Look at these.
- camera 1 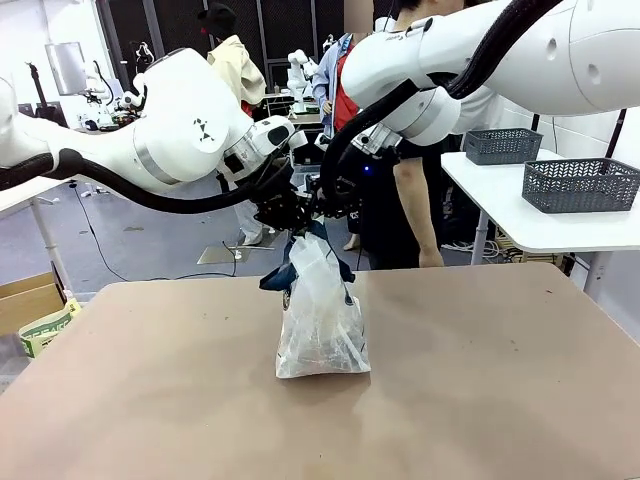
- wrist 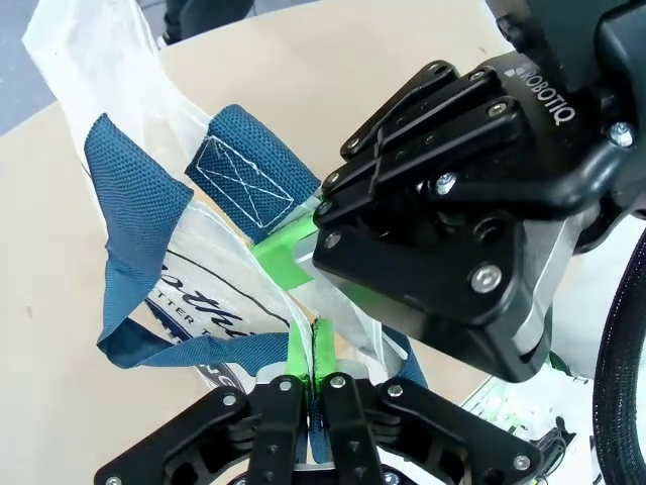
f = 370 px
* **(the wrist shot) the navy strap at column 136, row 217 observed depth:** 106 millimeters.
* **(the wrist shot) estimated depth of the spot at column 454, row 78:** 112 millimeters.
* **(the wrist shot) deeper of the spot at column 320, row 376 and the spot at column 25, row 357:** The spot at column 25, row 357.
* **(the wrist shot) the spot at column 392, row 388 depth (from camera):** 104 millimeters.
